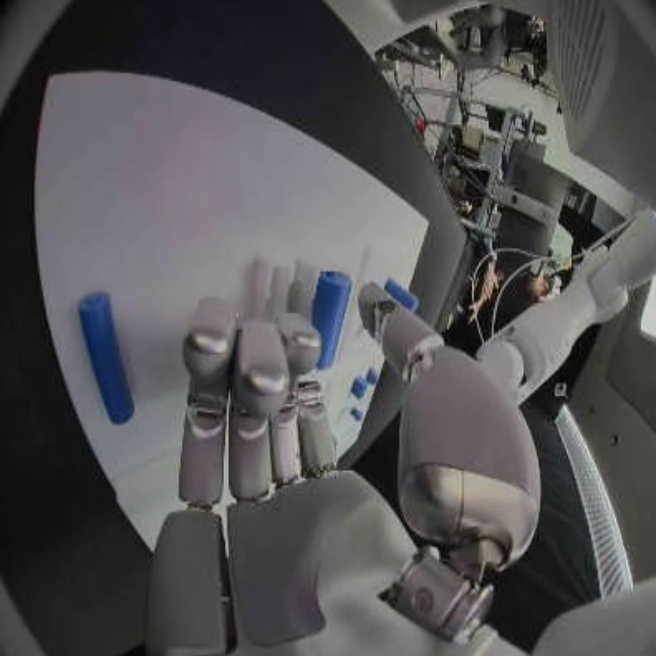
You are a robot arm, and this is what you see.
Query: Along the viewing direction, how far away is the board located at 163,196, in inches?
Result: 3.1 inches
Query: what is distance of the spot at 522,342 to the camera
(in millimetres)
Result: 306 millimetres
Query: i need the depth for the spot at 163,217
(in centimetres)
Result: 8.4 centimetres
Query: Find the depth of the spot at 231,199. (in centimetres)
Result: 10.5 centimetres
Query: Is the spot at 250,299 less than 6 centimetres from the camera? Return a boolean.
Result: false
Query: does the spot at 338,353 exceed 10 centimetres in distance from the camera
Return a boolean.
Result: true
